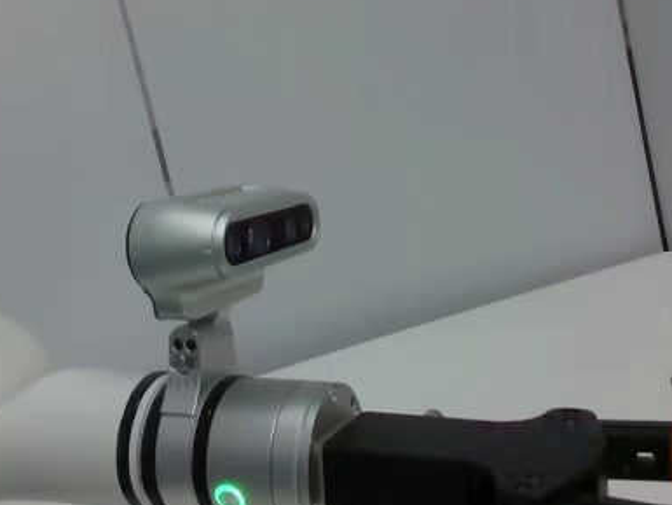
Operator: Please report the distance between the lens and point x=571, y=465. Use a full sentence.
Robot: Measured from the camera, point x=571, y=465 is 38.8 centimeters away.
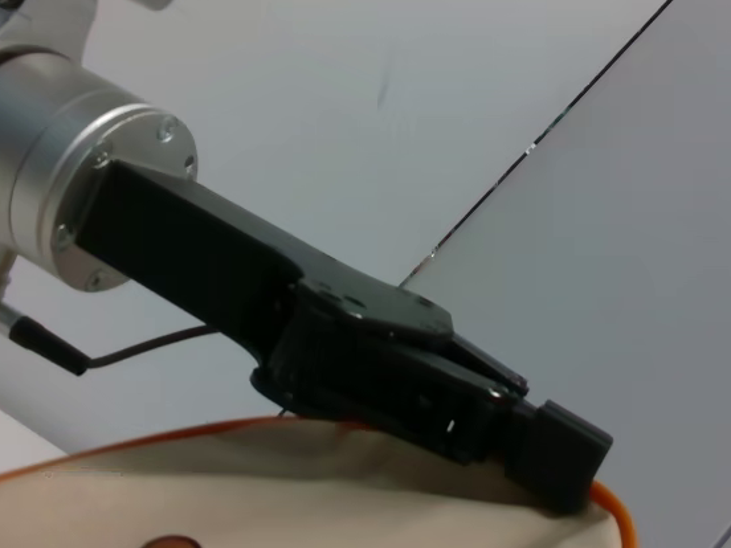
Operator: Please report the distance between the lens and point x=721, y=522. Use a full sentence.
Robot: Measured from the camera, point x=721, y=522 is 52.0 centimeters away.
